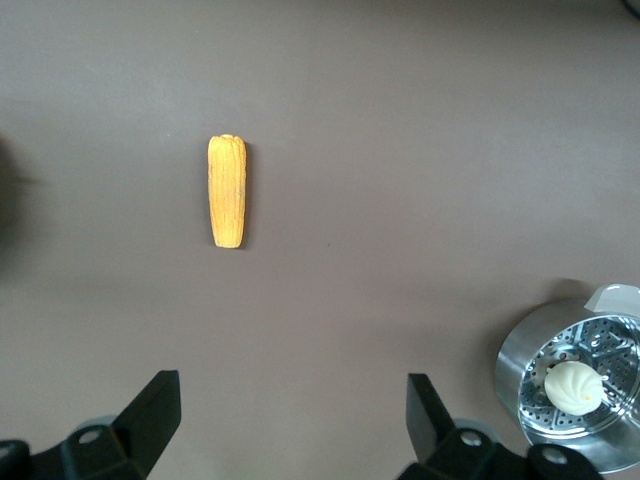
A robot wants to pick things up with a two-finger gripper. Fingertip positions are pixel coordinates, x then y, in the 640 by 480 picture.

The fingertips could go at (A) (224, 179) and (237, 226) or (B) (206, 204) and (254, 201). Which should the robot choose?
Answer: B

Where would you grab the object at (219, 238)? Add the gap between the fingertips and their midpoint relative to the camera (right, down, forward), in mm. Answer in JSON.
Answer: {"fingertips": [[206, 191], [254, 192]], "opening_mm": 70, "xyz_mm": [-132, -71, 553]}

